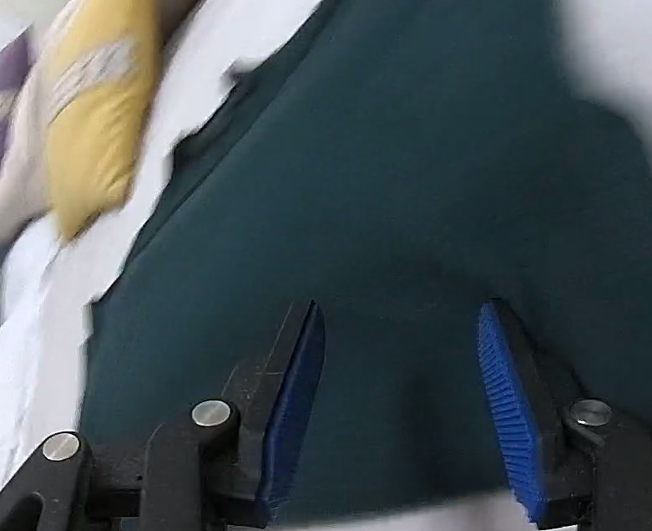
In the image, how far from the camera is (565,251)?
0.115 meters

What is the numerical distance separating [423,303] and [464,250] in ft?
0.068

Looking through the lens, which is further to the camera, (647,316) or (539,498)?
(647,316)

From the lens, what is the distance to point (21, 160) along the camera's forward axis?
1107 millimetres

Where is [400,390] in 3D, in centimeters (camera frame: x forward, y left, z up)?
(14.9, -2.1, -3.8)

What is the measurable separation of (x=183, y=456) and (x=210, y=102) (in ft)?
1.204

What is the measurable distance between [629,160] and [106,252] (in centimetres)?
54.7

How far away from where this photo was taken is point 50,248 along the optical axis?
3.682 feet

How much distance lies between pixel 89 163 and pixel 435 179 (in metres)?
0.605

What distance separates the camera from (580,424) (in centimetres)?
7.3

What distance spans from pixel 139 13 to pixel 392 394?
0.737m

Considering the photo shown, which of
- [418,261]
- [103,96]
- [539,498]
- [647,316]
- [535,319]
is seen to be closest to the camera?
[539,498]

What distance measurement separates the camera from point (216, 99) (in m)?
0.387

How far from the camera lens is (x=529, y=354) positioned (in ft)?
0.312

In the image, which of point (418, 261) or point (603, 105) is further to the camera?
point (418, 261)

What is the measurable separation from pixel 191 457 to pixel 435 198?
0.366 ft

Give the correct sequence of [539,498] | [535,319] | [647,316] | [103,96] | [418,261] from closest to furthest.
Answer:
1. [539,498]
2. [647,316]
3. [535,319]
4. [418,261]
5. [103,96]

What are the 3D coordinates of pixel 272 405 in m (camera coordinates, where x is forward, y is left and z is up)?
(0.087, 0.010, -0.024)

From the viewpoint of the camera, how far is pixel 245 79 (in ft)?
1.097

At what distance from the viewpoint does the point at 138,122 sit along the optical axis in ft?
2.178

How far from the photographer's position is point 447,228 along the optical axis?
150mm

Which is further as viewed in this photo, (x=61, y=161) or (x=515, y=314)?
(x=61, y=161)

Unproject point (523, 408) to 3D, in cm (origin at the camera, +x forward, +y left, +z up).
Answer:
(8.0, -3.2, -2.5)
